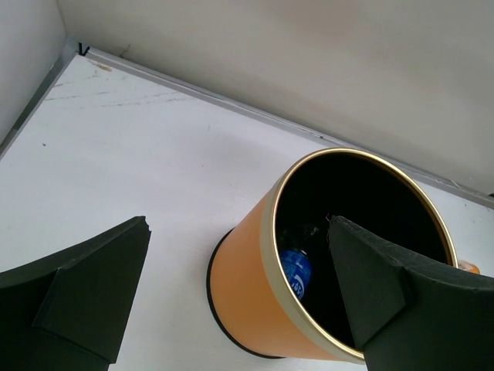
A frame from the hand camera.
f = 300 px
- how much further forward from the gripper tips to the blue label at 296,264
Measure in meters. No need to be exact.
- 0.10 meters.
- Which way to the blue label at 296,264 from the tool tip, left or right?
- Right.
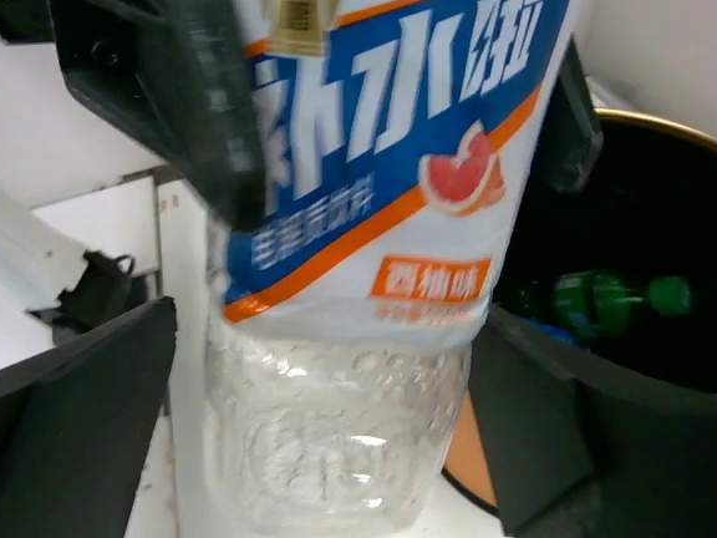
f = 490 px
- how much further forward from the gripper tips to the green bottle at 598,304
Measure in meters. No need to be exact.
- 0.14 meters.
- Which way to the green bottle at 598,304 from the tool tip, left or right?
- Right.
